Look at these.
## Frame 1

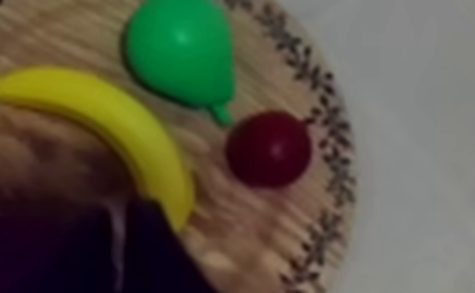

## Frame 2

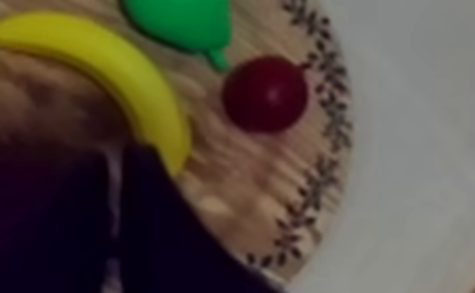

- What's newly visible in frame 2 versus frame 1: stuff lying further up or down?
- Down.
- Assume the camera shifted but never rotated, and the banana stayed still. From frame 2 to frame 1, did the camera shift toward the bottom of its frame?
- No.
